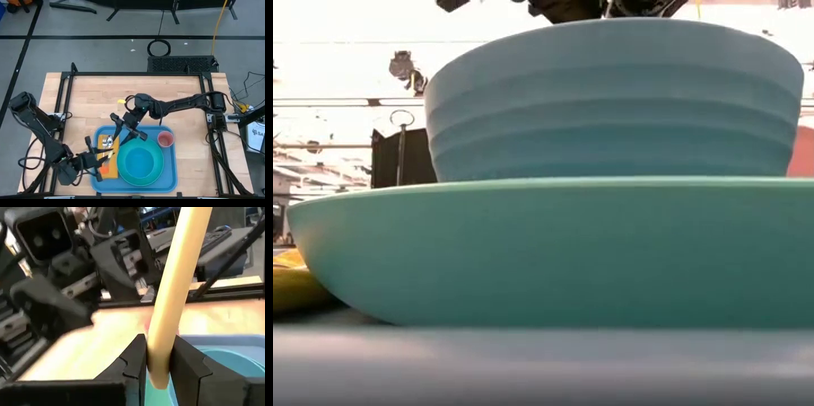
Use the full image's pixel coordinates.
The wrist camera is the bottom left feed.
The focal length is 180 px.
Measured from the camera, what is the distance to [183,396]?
0.073 metres

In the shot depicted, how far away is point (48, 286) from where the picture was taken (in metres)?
0.155

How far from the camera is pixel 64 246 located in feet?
0.647

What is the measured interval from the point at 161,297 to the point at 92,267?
136 mm

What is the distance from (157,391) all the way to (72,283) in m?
0.293

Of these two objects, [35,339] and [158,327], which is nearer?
[158,327]

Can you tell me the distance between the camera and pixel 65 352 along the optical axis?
61.2cm

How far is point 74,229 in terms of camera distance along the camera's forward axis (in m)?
0.201

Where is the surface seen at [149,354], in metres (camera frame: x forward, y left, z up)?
(0.087, -0.009, -0.023)

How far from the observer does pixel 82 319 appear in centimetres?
13.3

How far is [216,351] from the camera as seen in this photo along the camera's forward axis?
31.9 centimetres

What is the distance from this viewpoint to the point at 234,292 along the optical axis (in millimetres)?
606

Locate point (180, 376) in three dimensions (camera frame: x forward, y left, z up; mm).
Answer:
(77, -21, -30)

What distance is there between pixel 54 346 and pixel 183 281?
68.5 centimetres

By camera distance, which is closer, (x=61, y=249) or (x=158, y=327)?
(x=158, y=327)

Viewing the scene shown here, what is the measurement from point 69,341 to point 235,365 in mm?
557

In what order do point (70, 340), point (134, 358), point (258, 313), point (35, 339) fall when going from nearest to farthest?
point (134, 358)
point (35, 339)
point (258, 313)
point (70, 340)
